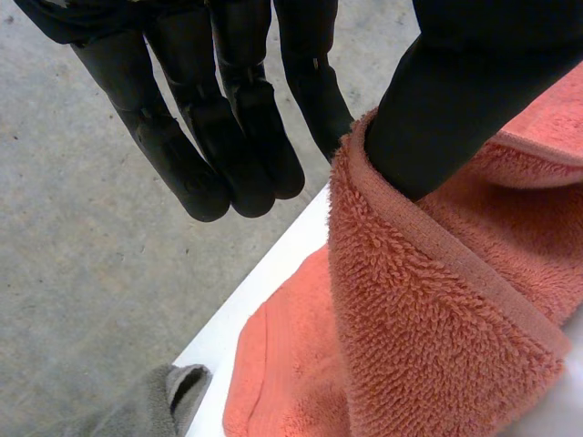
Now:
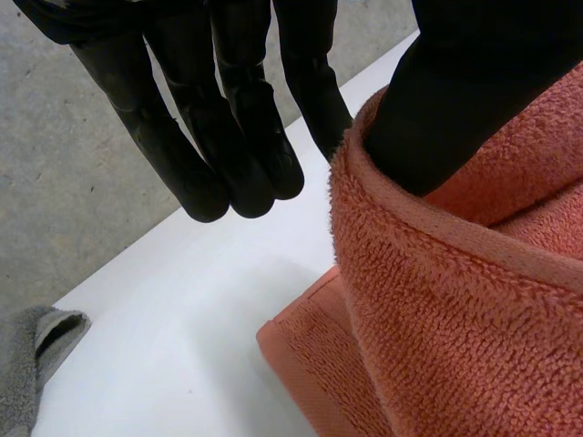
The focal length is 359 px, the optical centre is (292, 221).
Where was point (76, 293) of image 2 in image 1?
[190, 350]
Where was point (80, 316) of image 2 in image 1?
[201, 369]
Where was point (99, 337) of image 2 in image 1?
[223, 386]
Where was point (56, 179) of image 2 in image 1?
[157, 248]
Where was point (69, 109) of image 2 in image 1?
[158, 184]
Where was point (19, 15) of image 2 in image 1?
[112, 117]
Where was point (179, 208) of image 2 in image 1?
[266, 253]
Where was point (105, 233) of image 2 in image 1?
[204, 290]
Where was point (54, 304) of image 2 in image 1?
[173, 363]
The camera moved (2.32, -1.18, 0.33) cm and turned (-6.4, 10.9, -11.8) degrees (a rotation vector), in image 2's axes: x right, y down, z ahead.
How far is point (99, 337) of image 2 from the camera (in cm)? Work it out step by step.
Same point in image 1: (223, 386)
Lens distortion: small
With the camera's turn undone = (223, 386) rotated by (6.4, -10.9, 11.8) degrees = (124, 324)
Disparity in x = 124 - 99 = 25 px
Pixels from centre = 124 - 292 = -168 px
Depth = (focal length · move right - pixels from centre · move ahead) / disparity = (359 · 2.32 - (-168) · 0.33) / 25 = (832.88 - (-55.44)) / 25 = 888.32 / 25 = 35.5 cm
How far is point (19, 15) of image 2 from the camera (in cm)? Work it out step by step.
Same point in image 1: (112, 117)
Lens distortion: small
With the camera's turn undone = (112, 117) rotated by (6.4, -10.9, 11.8) degrees = (40, 7)
Disparity in x = 40 - 19 = 21 px
Pixels from centre = 40 - 292 = -252 px
Depth = (focal length · move right - pixels from centre · move ahead) / disparity = (359 · 2.32 - (-252) · 0.33) / 21 = (832.88 - (-83.16)) / 21 = 916.04 / 21 = 43.6 cm
